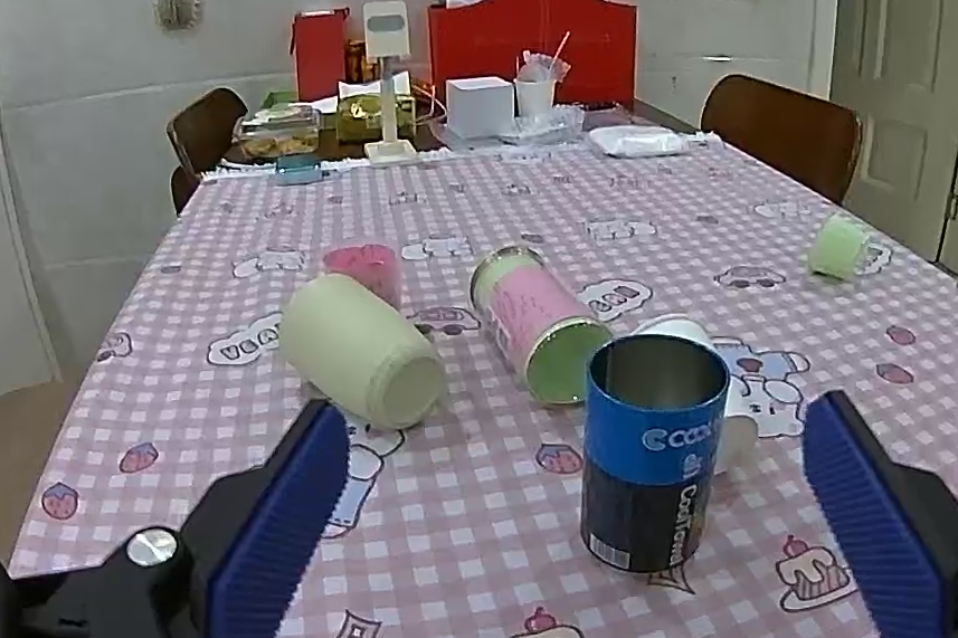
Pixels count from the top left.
<question>Which direction should the pink cup @ <371, 264> be pushed, away from the camera or toward the camera, so it ends up the same distance from the lens as the blue metal can-shaped cup @ <656, 390>?
1: toward the camera 2: away from the camera</question>
<answer>1</answer>
<question>Which direction word would guide someone correctly about where the blue metal can-shaped cup @ <656, 390> is relative to the pink cup @ <371, 264>, left or right?
1: left 2: right</question>
<answer>2</answer>
<question>Excluding the object nearer the right edge of the view, which one remains, the pink cup @ <371, 264> or the blue metal can-shaped cup @ <656, 390>?
1: the blue metal can-shaped cup 2: the pink cup</question>
<answer>2</answer>
<question>Once the picture is rotated 180 degrees, which would have the larger top-origin y pixel value, the pink cup @ <371, 264> or the blue metal can-shaped cup @ <656, 390>?
1: the blue metal can-shaped cup 2: the pink cup</question>
<answer>2</answer>
<question>Suppose the blue metal can-shaped cup @ <656, 390> and the pink cup @ <371, 264> were shifted, keeping their distances from the camera, so it looked straight through both. Which would be in front, the pink cup @ <371, 264> or the blue metal can-shaped cup @ <656, 390>?
1: the blue metal can-shaped cup 2: the pink cup</question>
<answer>1</answer>
